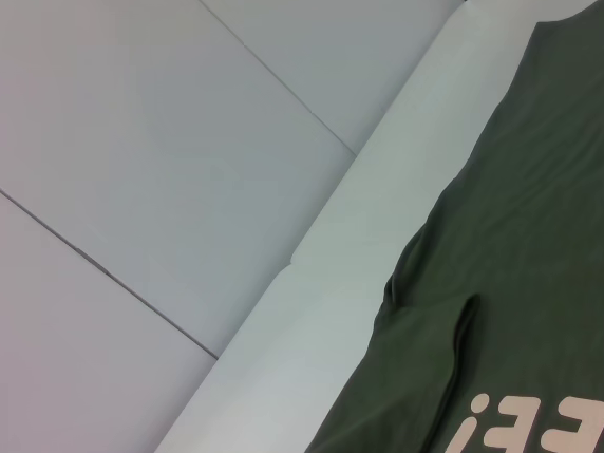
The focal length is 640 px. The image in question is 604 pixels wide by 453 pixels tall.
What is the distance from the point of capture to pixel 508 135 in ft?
2.00

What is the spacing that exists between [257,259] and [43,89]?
35.1 centimetres

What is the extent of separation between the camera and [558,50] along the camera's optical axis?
64.3 cm

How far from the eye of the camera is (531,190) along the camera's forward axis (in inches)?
20.07

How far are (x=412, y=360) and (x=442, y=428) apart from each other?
0.07 meters

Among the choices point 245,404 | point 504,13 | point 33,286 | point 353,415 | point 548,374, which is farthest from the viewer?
point 504,13

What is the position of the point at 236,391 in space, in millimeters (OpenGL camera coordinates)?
(-75, -187, -728)

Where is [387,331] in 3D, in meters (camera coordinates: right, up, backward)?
(0.069, -0.085, -0.517)

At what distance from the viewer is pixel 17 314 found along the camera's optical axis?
0.77 meters

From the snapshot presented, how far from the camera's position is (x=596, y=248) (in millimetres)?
400

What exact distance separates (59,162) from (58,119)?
53 mm

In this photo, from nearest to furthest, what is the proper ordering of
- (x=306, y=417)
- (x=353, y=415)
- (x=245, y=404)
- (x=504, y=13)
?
1. (x=353, y=415)
2. (x=306, y=417)
3. (x=245, y=404)
4. (x=504, y=13)

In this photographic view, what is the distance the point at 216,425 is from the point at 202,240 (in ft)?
0.88

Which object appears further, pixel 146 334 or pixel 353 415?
pixel 146 334

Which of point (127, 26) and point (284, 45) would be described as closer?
point (127, 26)

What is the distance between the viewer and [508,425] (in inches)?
14.10

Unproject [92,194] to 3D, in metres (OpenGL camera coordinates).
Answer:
(-0.265, 0.040, -0.820)

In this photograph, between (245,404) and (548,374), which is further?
(245,404)

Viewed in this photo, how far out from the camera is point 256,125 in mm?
938

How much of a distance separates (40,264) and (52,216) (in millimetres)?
59

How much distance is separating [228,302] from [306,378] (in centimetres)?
30.4

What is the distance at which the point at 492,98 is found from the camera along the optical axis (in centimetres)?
71.9

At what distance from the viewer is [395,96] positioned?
1.06 metres
